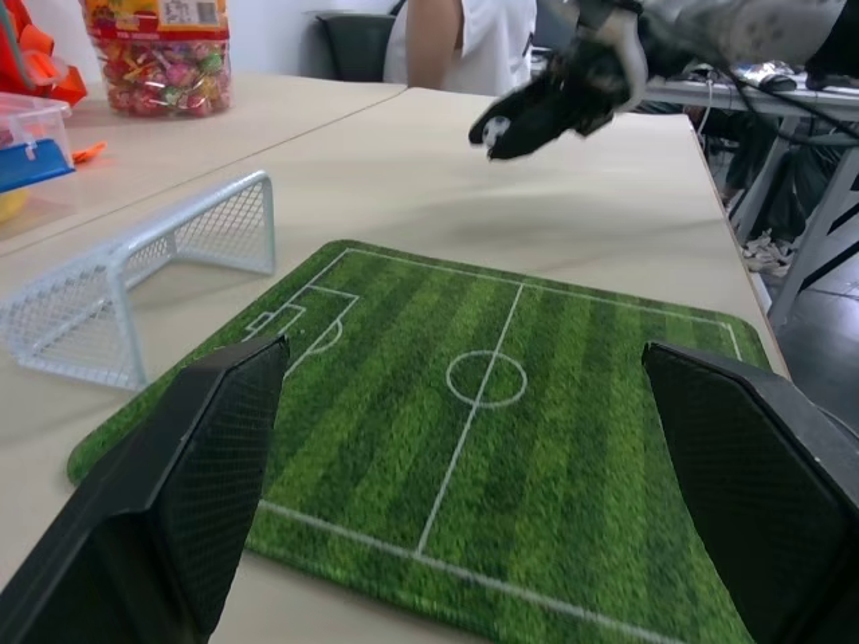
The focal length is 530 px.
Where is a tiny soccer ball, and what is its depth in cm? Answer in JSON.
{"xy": [497, 126], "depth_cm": 39.0}
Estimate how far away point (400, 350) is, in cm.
22.6
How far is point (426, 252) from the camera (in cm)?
31.3
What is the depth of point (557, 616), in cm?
13.1
